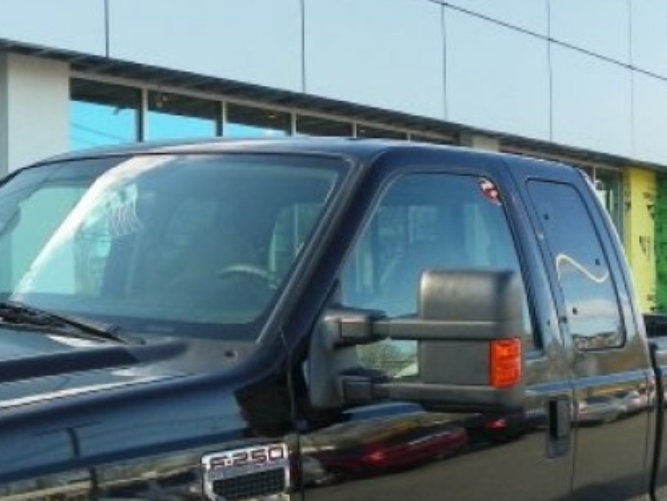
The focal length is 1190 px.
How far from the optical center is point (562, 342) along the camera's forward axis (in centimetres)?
396

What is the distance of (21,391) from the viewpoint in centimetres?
248

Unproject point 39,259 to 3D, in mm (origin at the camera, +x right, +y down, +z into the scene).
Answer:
(-878, 25, 3519)

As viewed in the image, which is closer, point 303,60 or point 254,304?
point 254,304

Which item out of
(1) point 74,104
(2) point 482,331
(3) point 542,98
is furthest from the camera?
(3) point 542,98

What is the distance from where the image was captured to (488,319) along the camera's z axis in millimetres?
2619

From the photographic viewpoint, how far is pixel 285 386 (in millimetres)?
2852

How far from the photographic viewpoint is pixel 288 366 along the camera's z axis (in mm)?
2877

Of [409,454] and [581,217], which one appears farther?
[581,217]

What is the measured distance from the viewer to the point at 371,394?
289 centimetres

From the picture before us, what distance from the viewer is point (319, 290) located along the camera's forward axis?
305cm

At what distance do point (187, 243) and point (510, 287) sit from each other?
107cm

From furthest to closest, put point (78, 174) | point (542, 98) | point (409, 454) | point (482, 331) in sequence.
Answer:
point (542, 98), point (78, 174), point (409, 454), point (482, 331)

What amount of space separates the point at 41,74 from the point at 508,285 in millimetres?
9196

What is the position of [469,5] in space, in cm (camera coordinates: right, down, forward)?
(177, -321, 1644)

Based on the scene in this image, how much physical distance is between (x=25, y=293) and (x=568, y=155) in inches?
691

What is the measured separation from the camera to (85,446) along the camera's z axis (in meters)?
2.40

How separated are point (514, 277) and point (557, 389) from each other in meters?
1.26

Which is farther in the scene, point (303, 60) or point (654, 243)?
point (654, 243)

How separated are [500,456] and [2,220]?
175 cm

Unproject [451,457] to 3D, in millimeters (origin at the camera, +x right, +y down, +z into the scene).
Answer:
(329, 581, 3332)

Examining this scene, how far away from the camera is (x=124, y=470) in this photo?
2439mm

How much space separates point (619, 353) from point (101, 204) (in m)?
1.91
